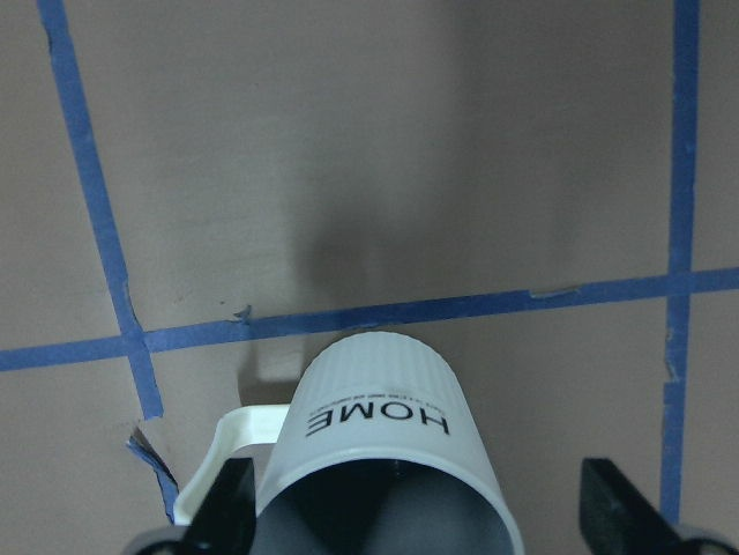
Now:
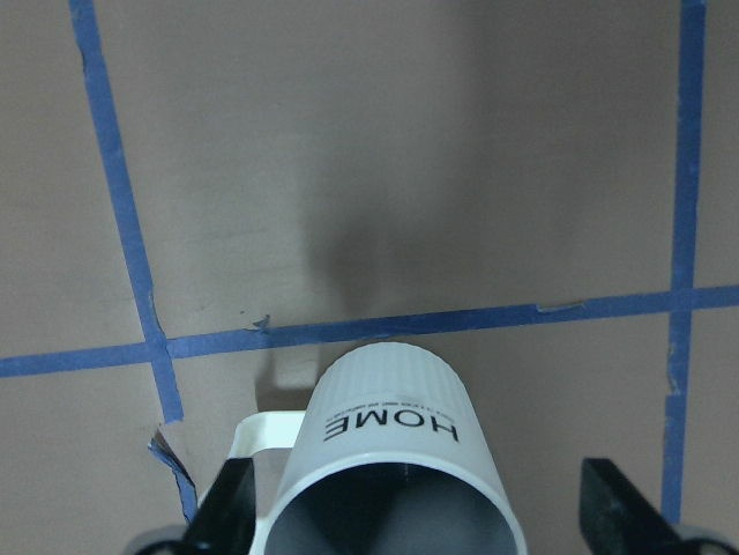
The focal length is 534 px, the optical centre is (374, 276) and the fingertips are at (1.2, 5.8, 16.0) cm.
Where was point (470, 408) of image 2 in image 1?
[462, 399]
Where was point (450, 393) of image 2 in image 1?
[441, 384]
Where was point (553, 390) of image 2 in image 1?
[547, 379]
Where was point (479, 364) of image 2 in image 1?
[471, 353]
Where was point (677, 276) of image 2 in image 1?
[674, 260]
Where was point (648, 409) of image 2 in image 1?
[646, 397]
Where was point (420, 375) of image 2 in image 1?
[409, 365]
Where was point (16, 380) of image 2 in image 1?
out of view
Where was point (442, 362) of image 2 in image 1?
[433, 351]
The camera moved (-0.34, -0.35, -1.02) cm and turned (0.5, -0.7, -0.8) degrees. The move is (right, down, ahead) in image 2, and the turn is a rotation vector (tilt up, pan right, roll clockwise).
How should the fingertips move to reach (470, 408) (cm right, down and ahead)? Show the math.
In image 1: (462, 399)
Lens distortion: small
Without the rotation = (462, 399) rotated by (-0.5, 0.7, 0.8) degrees = (467, 405)
Parallax in x = 467 - 470 = -3 px, too small to triangulate
Depth ~ 21.0 cm
Right of the camera = (x - centre x) * depth / focal length = (470 - 374) * 21.0 / 534 = 3.8 cm
Down from the camera = (y - centre y) * depth / focal length = (408 - 276) * 21.0 / 534 = 5.2 cm
From the fingertips = (right, down, depth) - fingertips = (3.8, 5.2, 21.0) - (1.2, 5.8, 16.0) = (2.6, -0.6, 5.0) cm
Between the fingers? no
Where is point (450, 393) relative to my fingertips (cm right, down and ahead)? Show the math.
In image 1: (441, 384)
Lens distortion: small
Without the rotation = (441, 384) rotated by (-0.5, 0.7, 0.8) degrees = (446, 390)
Parallax in x = 446 - 450 = -4 px, too small to triangulate
Depth ~ 20.4 cm
Right of the camera = (x - centre x) * depth / focal length = (450 - 374) * 20.4 / 534 = 2.9 cm
Down from the camera = (y - centre y) * depth / focal length = (393 - 276) * 20.4 / 534 = 4.5 cm
From the fingertips = (right, down, depth) - fingertips = (2.9, 4.5, 20.4) - (1.2, 5.8, 16.0) = (1.7, -1.3, 4.4) cm
Between the fingers? no
